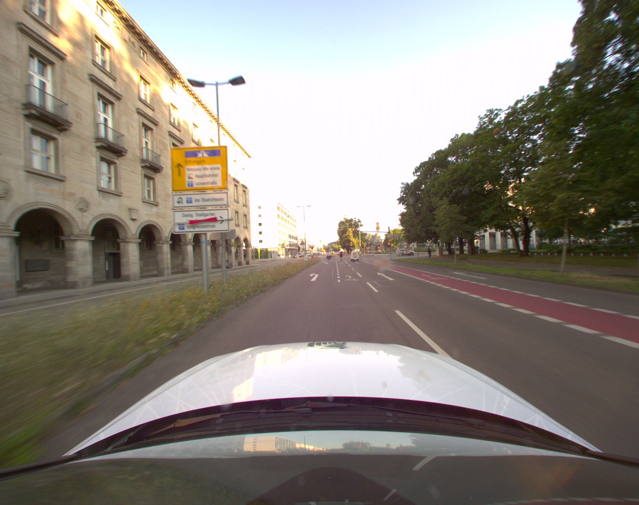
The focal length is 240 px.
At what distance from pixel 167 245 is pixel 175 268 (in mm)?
7412

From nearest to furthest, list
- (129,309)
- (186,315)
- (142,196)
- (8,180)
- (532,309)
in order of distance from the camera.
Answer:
(129,309) < (186,315) < (532,309) < (8,180) < (142,196)

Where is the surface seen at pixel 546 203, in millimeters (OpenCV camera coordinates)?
(11232, -2371, 12054)

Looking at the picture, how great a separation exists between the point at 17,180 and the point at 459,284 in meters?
22.0

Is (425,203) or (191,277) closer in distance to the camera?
(191,277)

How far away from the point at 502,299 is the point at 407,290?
300 centimetres

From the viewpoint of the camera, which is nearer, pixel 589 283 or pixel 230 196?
pixel 230 196

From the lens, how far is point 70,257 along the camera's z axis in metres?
17.3

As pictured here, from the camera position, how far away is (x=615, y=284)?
8823 mm

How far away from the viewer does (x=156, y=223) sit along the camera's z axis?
2127 centimetres

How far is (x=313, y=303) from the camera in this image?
731 centimetres

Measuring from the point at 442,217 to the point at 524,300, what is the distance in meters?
16.5

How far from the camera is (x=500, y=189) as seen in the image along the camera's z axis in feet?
67.2

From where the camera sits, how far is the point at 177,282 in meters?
17.9

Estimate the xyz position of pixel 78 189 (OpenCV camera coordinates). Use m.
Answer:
(-15.23, -3.75, 14.80)

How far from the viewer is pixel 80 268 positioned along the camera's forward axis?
14709mm

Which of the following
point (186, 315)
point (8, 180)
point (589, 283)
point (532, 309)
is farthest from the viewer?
point (8, 180)

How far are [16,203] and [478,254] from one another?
41541 millimetres

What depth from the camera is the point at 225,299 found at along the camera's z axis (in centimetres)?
651

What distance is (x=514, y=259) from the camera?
73.2ft

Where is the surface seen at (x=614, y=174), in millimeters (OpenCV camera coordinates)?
(14018, -3620, 11517)

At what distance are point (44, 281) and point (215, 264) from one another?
2226 cm

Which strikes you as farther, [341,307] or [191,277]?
[191,277]
